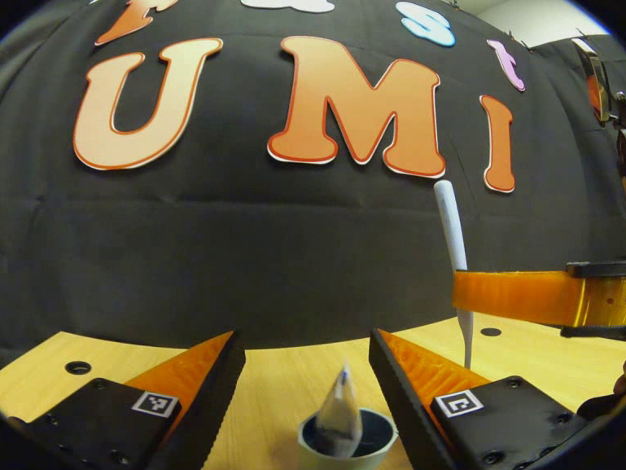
Which is farther out, the worktop at (x=274, y=390) or the spot at pixel (x=422, y=212)? Answer: the spot at pixel (x=422, y=212)
Judging from the image, how far is the worktop at (x=274, y=390) from the spot at pixel (x=138, y=155), in metres? Answer: approx 0.510 metres
Estimate, in the real 3D scene, the distance from the spot at pixel (x=94, y=317) to the spot at pixel (x=213, y=63). I need it in metres. Answer: Approximately 0.638 metres.
Estimate the camera's range to the spot at pixel (x=94, y=317). I need it in metres. Answer: Roughly 0.383 metres from the viewpoint.
What depth does the camera see the spot at pixel (x=138, y=155) at, in metres? Answer: That's 0.366 metres.
Could you work out the distance between the spot at pixel (x=422, y=212) and the spot at pixel (x=304, y=217), in metres? Answer: About 0.256 metres.
Give me the range from the camera to the spot at pixel (x=355, y=93). I need it in metres. Answer: I'd estimate 0.437 metres.
Can you tell if the spot at pixel (x=304, y=217) is more than 0.94 metres away from the camera? Write 1 for yes and 0 for no. Answer: 0
